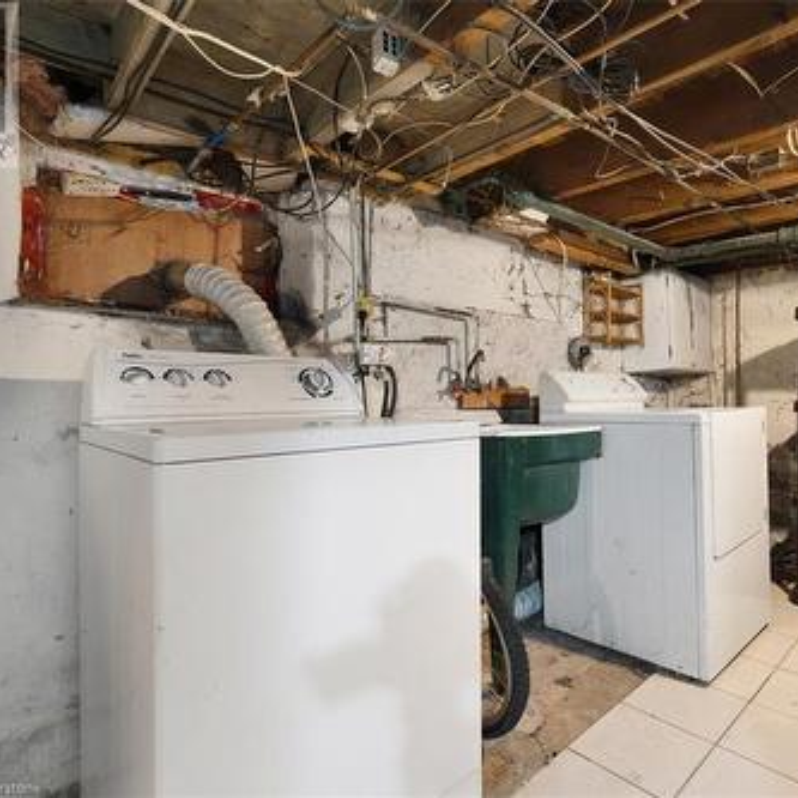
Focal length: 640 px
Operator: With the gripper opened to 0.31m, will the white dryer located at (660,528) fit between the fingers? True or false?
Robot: false
